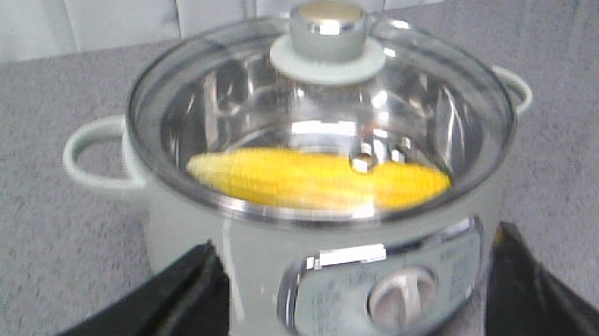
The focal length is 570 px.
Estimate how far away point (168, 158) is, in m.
0.32
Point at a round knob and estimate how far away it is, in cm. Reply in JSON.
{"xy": [402, 296], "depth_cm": 29.2}
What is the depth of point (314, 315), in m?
0.29
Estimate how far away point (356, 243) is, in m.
0.28
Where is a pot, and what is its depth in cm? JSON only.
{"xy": [343, 282], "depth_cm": 28.2}
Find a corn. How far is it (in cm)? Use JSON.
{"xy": [284, 177], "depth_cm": 36.5}
